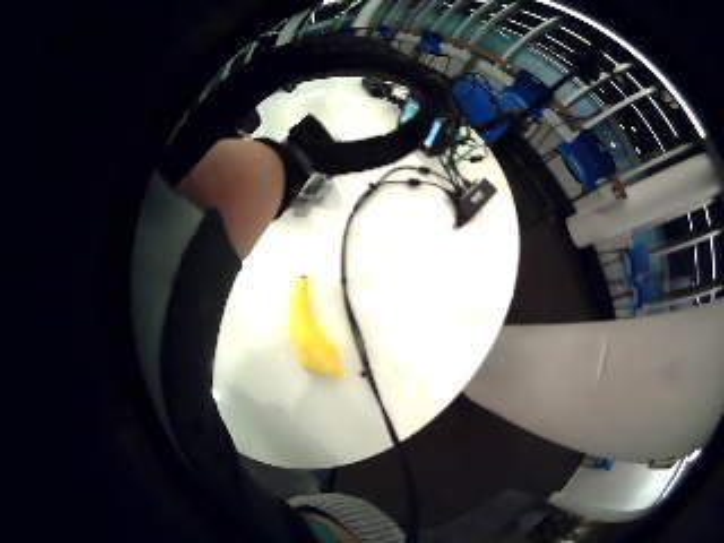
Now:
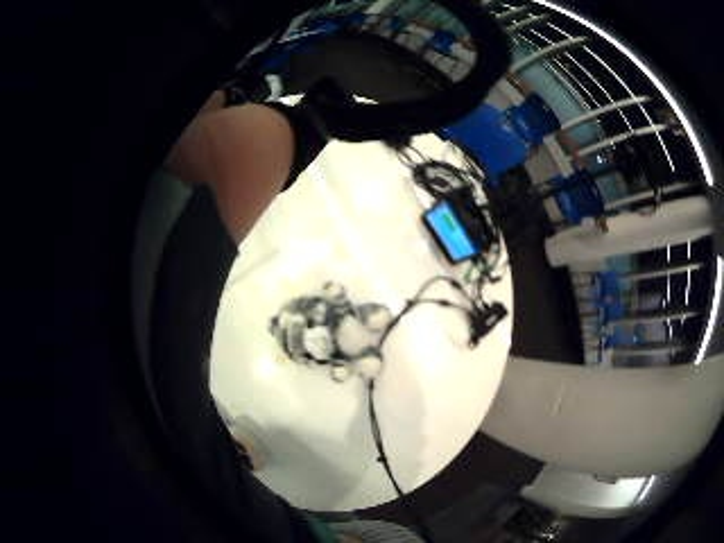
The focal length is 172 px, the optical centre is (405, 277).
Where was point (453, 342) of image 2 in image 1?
[433, 225]
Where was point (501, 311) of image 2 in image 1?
[490, 188]
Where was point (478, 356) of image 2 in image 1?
[476, 250]
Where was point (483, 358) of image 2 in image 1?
[483, 256]
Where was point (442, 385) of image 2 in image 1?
[423, 273]
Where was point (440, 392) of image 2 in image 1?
[420, 282]
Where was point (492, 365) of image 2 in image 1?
[500, 270]
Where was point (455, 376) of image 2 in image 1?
[443, 266]
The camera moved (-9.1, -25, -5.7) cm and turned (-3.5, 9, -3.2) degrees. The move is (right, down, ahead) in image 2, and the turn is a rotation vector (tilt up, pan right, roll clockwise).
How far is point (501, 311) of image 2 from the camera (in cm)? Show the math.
In image 1: (490, 188)
Lens distortion: too large to triangulate
Depth by eye ≈ 34.6 cm
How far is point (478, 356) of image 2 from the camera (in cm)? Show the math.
In image 1: (476, 250)
Lens distortion: too large to triangulate
Depth by eye ≈ 36.6 cm
